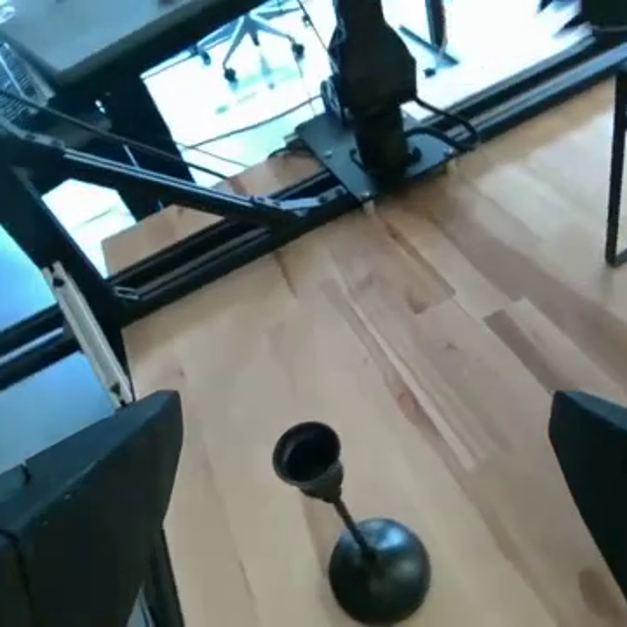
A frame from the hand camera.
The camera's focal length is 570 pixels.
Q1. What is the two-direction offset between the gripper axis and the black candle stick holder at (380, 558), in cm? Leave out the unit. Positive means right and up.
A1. (2.6, -22.3)

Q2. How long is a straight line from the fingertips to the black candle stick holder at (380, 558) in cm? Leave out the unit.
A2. 29.5

